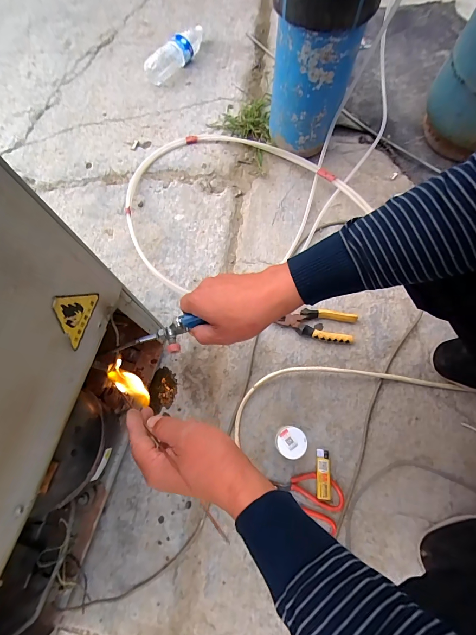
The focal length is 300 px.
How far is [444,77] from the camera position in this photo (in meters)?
0.65

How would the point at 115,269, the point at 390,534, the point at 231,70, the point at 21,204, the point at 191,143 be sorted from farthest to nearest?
the point at 231,70 > the point at 191,143 > the point at 115,269 > the point at 390,534 > the point at 21,204

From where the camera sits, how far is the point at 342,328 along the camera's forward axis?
0.64 metres

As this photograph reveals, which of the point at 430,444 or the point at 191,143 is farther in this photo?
the point at 191,143

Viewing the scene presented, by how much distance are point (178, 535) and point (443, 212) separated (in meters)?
0.62

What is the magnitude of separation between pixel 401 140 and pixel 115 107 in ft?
2.66

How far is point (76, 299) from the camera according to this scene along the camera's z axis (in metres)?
0.30

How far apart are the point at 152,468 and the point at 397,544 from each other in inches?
19.15

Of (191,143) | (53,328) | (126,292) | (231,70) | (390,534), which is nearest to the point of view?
(53,328)

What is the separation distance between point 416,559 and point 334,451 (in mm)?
206

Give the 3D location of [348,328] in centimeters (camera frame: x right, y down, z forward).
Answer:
(23.5, 2.4, 64.0)

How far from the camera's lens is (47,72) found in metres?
0.97

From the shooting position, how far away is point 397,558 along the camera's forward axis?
516mm

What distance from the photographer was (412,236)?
27.4cm

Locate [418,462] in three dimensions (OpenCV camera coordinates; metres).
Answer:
(0.335, 0.268, 0.560)

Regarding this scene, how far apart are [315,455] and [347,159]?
0.70 metres

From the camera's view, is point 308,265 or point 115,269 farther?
point 115,269

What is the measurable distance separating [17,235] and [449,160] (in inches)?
36.66

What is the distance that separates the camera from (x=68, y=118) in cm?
88.0

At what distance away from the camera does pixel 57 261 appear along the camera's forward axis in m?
0.27

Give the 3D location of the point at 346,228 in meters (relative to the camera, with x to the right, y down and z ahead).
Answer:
(0.109, -0.090, 0.305)

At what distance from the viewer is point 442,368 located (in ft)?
1.91

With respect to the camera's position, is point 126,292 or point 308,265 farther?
point 126,292
